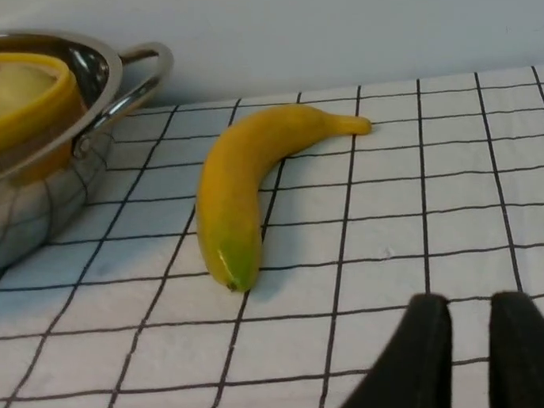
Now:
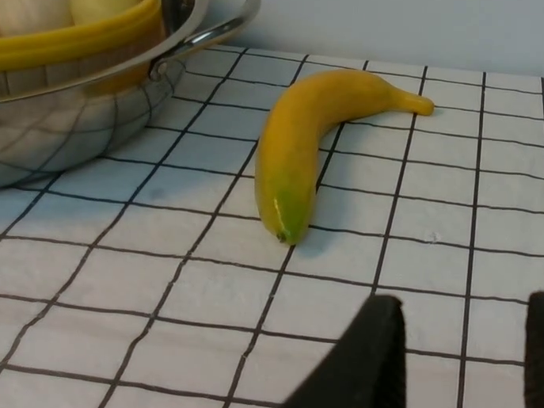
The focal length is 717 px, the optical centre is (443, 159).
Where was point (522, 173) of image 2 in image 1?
[467, 171]
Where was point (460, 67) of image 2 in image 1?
[393, 79]
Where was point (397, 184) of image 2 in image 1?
[344, 209]
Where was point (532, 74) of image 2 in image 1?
[465, 71]
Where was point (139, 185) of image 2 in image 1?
[86, 265]
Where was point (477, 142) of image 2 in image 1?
[418, 150]
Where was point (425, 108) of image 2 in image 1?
[362, 127]
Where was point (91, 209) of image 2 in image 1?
[40, 298]
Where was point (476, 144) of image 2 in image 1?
[418, 152]
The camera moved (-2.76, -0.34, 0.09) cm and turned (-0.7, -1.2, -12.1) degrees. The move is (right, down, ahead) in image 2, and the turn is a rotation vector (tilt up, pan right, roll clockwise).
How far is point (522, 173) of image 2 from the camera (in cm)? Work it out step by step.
Match in image 1: (467, 171)
Lens distortion: small
Without the rotation = (467, 171) rotated by (0.7, 1.2, 12.1) degrees = (480, 169)
Disparity in x = 480 - 522 = -42 px
Pixels from centre = 480 - 443 = 37 px
Depth = (focal length × move right - pixels from centre × move ahead) / disparity = (717 × (-2.76) - 37 × 0.09) / (-42) = (-1978.92 - 3.33) / (-42) = -1982.25 / (-42) = 47.2 cm
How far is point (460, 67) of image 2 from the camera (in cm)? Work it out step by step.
Match in image 1: (393, 79)
Lens distortion: small
Without the rotation = (393, 79) rotated by (0.7, 1.2, 12.1) degrees = (427, 63)
Disparity in x = 427 - 460 = -33 px
Pixels from centre = 427 - 443 = -16 px
Depth = (focal length × move right - pixels from centre × move ahead) / disparity = (717 × (-2.76) - (-16) × 0.09) / (-33) = (-1978.92 - (-1.44)) / (-33) = -1977.48 / (-33) = 59.9 cm
